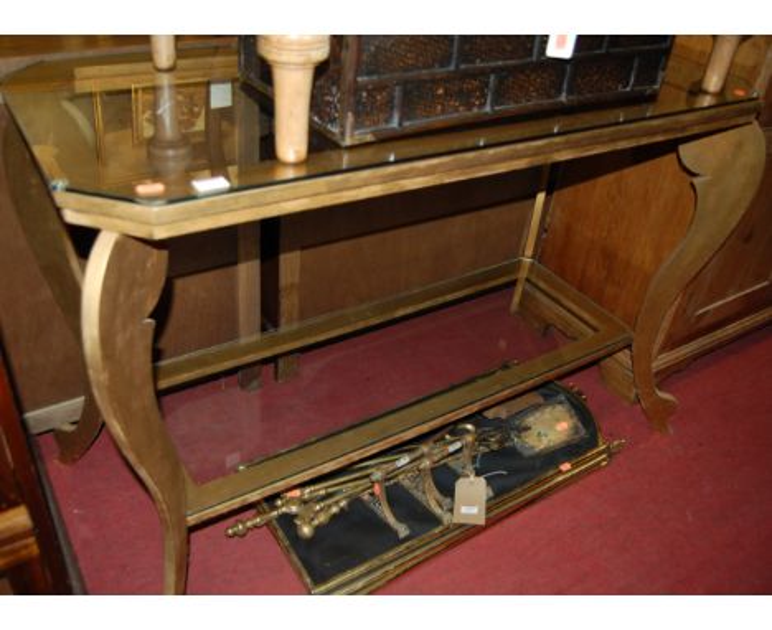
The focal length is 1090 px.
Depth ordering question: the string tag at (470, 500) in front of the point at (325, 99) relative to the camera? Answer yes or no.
No.
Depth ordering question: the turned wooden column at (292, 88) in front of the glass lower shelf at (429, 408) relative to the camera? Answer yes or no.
Yes.
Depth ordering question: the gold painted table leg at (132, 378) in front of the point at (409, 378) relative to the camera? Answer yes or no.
Yes.
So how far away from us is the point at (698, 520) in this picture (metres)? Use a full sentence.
In this image, the depth of the point at (698, 520) is roughly 2.334 m.
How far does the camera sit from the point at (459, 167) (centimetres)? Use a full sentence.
The camera sees the point at (459, 167) at a depth of 172.6 cm.
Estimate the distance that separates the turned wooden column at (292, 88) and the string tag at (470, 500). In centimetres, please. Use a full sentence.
In the real scene, the turned wooden column at (292, 88) and the string tag at (470, 500) are separated by 98.2 cm, point to point.
